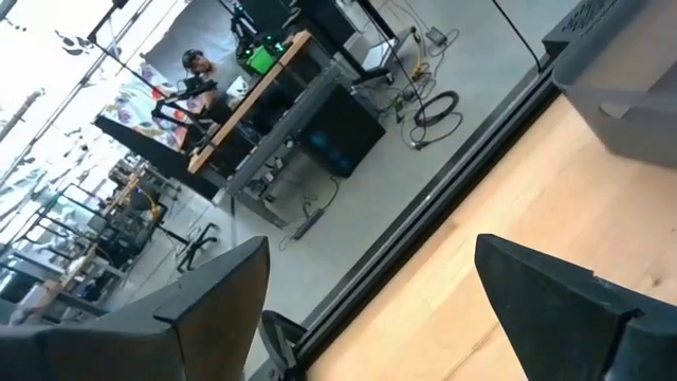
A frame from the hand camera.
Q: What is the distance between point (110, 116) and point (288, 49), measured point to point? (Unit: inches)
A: Straight line: 67.7in.
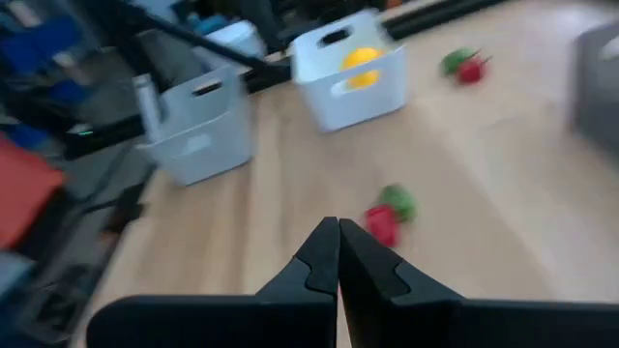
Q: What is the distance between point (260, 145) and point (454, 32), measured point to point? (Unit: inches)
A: Straight line: 15.1in.
